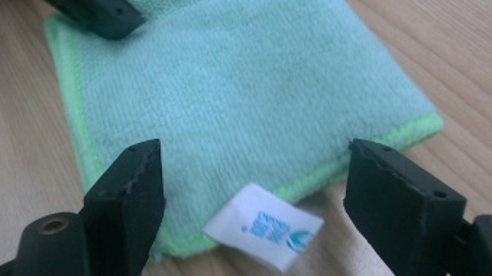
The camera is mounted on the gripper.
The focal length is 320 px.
What's the actual width across the small white care label? Roughly is fine. Spell it out. Answer: eighteen millimetres
